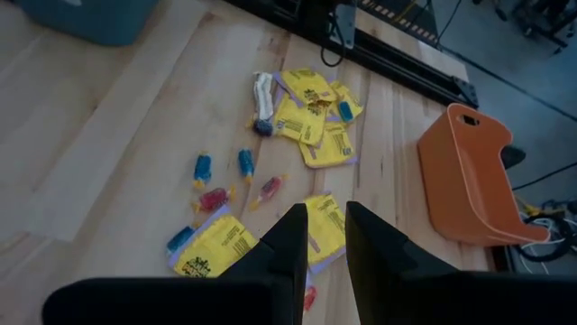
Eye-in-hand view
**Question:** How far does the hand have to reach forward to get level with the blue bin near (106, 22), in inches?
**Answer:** 10.3 inches

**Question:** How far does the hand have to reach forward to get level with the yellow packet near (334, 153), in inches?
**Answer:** 11.3 inches

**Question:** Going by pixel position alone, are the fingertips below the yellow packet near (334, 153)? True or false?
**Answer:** true

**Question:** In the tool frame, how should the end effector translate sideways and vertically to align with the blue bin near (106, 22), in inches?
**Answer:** left 8.5 inches, up 3.5 inches

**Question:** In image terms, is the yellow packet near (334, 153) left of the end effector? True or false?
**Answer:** false

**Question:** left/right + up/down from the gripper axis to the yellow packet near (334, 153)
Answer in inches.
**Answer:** right 1.9 inches, down 2.8 inches

